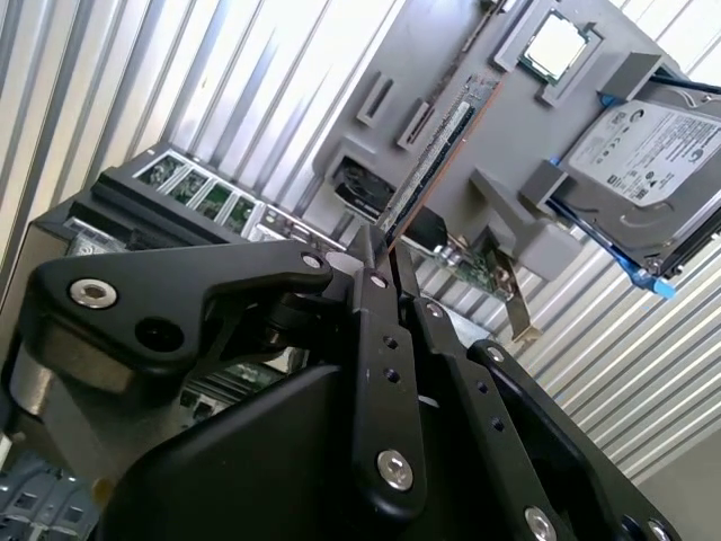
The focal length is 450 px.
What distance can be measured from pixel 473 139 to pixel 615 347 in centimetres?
28.6

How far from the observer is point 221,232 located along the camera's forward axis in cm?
25.6

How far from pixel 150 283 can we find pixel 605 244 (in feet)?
0.934

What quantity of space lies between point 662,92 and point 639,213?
3.65 inches

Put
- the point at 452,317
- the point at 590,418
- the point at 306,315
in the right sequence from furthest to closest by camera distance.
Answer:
the point at 590,418, the point at 452,317, the point at 306,315

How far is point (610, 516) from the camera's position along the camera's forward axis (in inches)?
3.00

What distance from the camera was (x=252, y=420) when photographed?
6.8 centimetres

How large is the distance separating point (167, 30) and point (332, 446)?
346 mm

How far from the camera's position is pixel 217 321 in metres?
0.089

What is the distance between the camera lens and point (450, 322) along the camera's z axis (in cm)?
12.0

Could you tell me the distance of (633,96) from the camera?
0.306 metres

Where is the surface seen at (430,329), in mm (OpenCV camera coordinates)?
(18, 15, 111)

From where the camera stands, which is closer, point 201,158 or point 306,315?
point 306,315

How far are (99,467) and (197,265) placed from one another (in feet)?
0.123

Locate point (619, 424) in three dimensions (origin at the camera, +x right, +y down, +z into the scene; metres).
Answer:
(0.309, 0.184, 0.525)

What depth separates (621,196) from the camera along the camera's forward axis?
28.7 centimetres

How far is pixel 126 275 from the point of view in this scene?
7.3cm

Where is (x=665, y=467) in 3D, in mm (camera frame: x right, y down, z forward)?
(391, 253, 564)

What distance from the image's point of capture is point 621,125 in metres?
0.314

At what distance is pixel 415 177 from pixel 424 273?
282 mm

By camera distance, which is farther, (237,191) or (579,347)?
(579,347)

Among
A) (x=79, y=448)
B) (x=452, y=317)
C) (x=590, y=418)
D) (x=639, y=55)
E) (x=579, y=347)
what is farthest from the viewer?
(x=590, y=418)

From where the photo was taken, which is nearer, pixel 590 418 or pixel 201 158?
pixel 201 158
